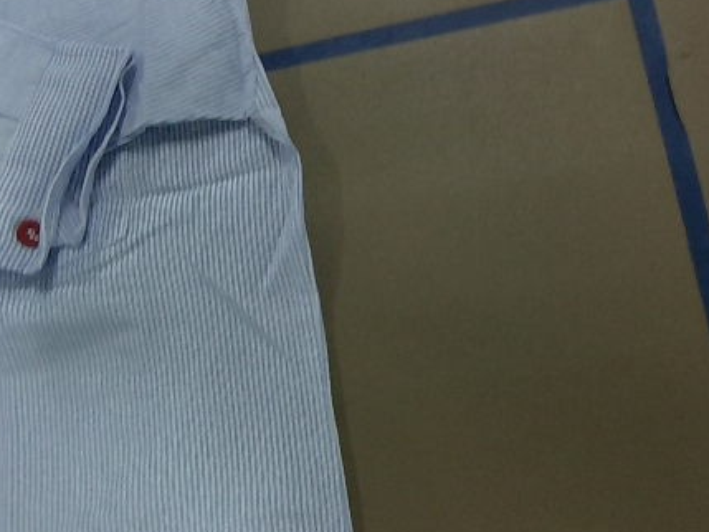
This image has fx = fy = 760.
The estimated depth of the spot at pixel (x=177, y=63) from the camera is 34.5 centimetres.
The distance between the lens and the spot at pixel (x=86, y=425) is 32.8 centimetres.
As the crow flies, the spot at pixel (x=177, y=63) to the spot at pixel (x=427, y=199) is 12.9 centimetres.
The distance separating the spot at pixel (x=369, y=180) and the spot at pixel (x=275, y=266) is roughly 5.6 centimetres.
From the lens, the spot at pixel (x=243, y=359) is about 32.7 centimetres away.
The distance separating the spot at pixel (x=86, y=425) and the spot at pixel (x=529, y=484) is roughly 18.8 centimetres.
